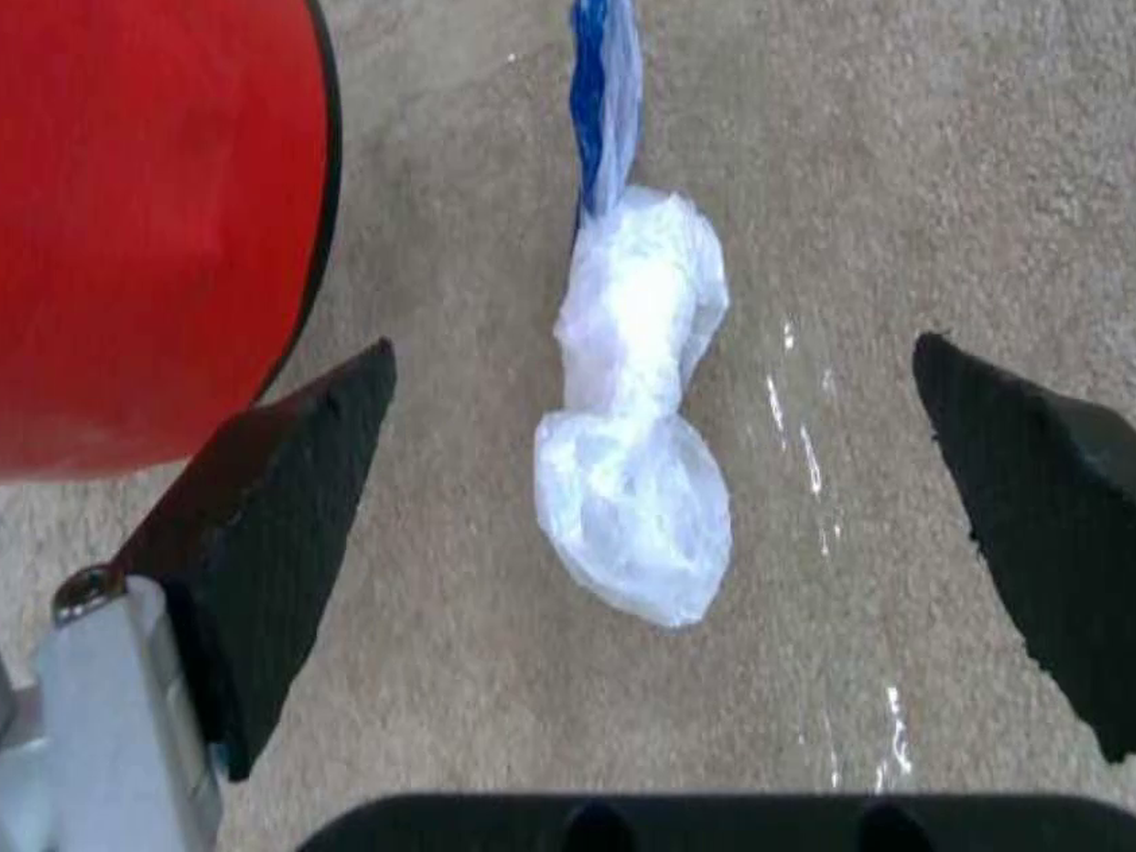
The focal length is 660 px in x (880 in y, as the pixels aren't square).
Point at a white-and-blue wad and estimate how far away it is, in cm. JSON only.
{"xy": [632, 421], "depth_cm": 22.4}
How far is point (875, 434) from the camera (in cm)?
24.8
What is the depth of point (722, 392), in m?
0.27
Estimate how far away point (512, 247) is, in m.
0.32
